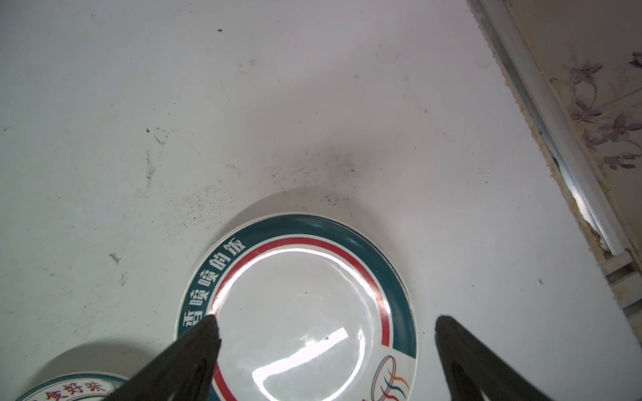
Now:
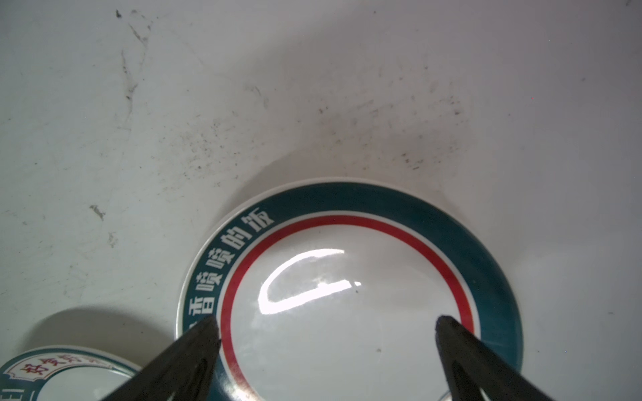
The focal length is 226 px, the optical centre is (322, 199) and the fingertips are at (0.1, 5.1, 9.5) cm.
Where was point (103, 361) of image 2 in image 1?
[106, 384]
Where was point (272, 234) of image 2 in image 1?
[245, 255]
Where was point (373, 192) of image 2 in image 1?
[312, 220]
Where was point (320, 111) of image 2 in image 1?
[273, 175]
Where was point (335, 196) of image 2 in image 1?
[287, 225]
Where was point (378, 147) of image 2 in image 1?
[310, 194]
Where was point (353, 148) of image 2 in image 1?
[295, 196]
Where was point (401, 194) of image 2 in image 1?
[329, 221]
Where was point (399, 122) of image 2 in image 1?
[320, 178]
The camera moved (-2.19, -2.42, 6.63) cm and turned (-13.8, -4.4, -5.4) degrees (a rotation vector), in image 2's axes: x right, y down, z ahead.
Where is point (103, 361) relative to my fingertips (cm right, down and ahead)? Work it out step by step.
In image 1: (106, 384)
Lens distortion: small
Corrected for the turn = (106, 384) rotated by (13.8, 4.4, 5.4) degrees = (151, 284)
Parallax in y = 284 - 361 = -77 px
Pixels from centre = 284 - 199 = 85 px
Depth = (focal length × move down - pixels from centre × move ahead) / parallax = (226 × (-2.42) - 85 × 6.63) / (-77) = (-546.92 - 563.55) / (-77) = -1110.47 / (-77) = 14.4 cm
Right of the camera ≈ -14.0 cm
Down from the camera ≈ 9.7 cm
From the fingertips = (right, down, depth) - fingertips = (-14.0, 9.7, 14.4) - (0.1, 5.1, 9.5) = (-14.1, 4.6, 4.9) cm
Between the fingers? no
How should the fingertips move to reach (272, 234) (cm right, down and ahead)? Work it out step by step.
In image 1: (245, 255)
Lens distortion: small
Corrected for the turn = (245, 255) rotated by (13.8, 4.4, 5.4) degrees = (263, 193)
Parallax in y = 193 - 234 = -41 px
Pixels from centre = 193 - 199 = -6 px
Depth = (focal length × move down - pixels from centre × move ahead) / parallax = (226 × (-2.42) - (-6) × 6.63) / (-41) = (-546.92 - (-39.78)) / (-41) = -507.14 / (-41) = 12.4 cm
Right of the camera = (x - centre x) × depth / focal length = (272 - 322) × 12.4 / 226 = -2.7 cm
Down from the camera = (y - centre y) × depth / focal length = (234 - 199) × 12.4 / 226 = 1.9 cm
From the fingertips = (right, down, depth) - fingertips = (-2.7, 1.9, 12.4) - (0.1, 5.1, 9.5) = (-2.8, -3.2, 2.9) cm
Between the fingers? no
